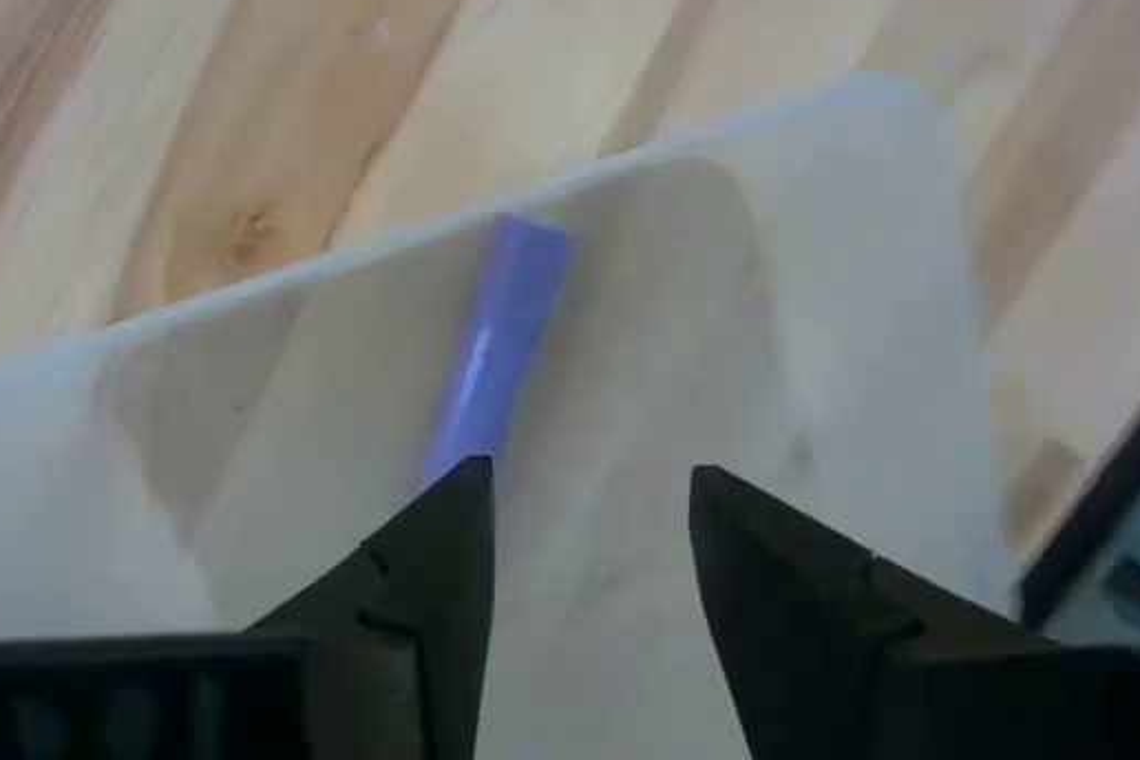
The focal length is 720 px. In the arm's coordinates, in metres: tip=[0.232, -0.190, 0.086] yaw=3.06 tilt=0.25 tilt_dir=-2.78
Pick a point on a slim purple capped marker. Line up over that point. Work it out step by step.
Slim purple capped marker: at (495, 345)
Spot straight below the gripper: (507, 370)
Gap right in the image ~ -0.004 m
Gap up in the image ~ 0.007 m
Image right, in the arm's axes = (cos(yaw), sin(yaw)) = (cos(3.06), sin(3.06)) = (-0.997, 0.082)
Image up, in the arm's axes = (-sin(yaw), cos(yaw)) = (-0.082, -0.997)
Move = gap right * image right + gap up * image up = -0.004 * (-0.997, 0.082) + 0.007 * (-0.082, -0.997) = (0.003, -0.007) m
Goal = tip + move = (0.232, -0.190) + (0.003, -0.007) = (0.235, -0.197) m
Distance to move = sqrt(0.003**2 + (-0.007)**2) = 0.008 m
Lined up to begin with (within 0.02 m)? 0.008 < 0.02, so yes
